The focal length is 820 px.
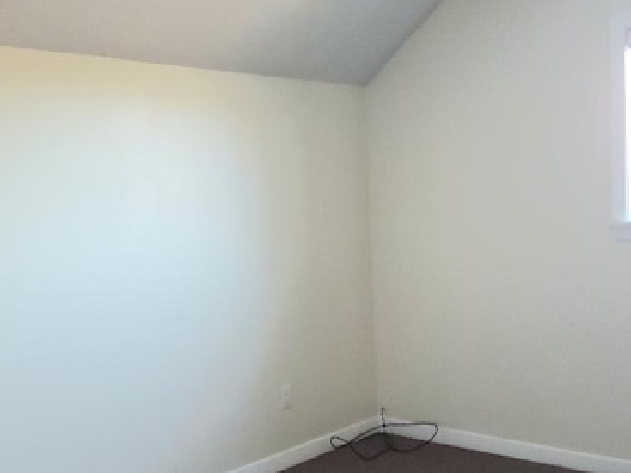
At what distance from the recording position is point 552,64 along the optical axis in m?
3.74

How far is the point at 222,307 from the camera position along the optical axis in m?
3.78

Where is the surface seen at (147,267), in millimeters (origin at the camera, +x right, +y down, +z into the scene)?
(-706, 130, 3468)

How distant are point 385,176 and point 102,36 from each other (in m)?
1.78

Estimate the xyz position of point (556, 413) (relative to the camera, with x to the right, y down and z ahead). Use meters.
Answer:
(1.16, 0.85, 3.86)

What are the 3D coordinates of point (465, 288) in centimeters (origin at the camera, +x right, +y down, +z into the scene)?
(77, 26, 415)

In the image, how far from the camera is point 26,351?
307 centimetres

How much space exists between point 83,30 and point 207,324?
137 centimetres

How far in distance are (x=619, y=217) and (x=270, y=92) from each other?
1.74 metres

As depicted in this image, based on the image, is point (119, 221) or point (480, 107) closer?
point (119, 221)

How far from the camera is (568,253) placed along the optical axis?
3.75 metres

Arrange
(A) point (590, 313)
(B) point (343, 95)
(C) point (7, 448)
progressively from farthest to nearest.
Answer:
(B) point (343, 95) → (A) point (590, 313) → (C) point (7, 448)

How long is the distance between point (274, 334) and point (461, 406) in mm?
1065

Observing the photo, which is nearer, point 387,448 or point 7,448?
point 7,448

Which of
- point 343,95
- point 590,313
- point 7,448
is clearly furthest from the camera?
point 343,95

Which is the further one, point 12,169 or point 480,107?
point 480,107

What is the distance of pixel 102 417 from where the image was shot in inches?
130

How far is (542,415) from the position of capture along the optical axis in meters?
3.91

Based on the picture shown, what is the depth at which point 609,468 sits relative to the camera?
12.1 ft

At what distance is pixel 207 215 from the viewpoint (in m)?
3.71

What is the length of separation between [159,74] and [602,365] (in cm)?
236

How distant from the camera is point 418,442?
170 inches

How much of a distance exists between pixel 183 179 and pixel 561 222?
5.72ft
